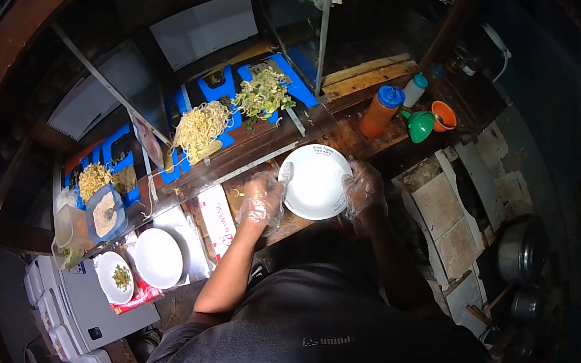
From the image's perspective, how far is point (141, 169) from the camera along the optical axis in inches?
18.25

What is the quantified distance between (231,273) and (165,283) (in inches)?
9.65

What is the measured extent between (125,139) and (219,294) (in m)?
0.491

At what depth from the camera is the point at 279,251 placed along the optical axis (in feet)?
4.501

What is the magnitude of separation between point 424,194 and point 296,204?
0.729 meters

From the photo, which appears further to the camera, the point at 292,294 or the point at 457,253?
the point at 457,253

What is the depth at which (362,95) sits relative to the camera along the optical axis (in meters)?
0.562

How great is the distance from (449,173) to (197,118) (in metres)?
1.112

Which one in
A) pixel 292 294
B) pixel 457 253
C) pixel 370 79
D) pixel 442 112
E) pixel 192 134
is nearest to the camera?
pixel 292 294

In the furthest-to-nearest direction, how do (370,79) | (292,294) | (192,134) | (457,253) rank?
(457,253) → (370,79) → (192,134) → (292,294)

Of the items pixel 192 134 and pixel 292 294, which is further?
pixel 192 134

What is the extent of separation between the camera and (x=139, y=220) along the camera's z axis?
1.387ft

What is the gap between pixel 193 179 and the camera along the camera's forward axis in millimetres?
451

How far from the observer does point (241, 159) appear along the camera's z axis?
18.48 inches

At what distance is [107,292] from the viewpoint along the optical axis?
18.12 inches

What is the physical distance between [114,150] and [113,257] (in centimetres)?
32.2

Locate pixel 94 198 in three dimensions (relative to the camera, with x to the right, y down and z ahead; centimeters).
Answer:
(-48.7, 3.7, 39.1)

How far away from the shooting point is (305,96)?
1.677ft

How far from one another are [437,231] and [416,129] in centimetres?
52.0

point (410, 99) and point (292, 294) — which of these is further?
point (410, 99)

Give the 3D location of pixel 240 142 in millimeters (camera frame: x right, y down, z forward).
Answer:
(-111, -88, 480)

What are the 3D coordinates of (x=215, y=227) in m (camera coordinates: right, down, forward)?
(-0.192, 0.118, 0.541)

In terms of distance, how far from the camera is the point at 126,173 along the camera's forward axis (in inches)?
18.07
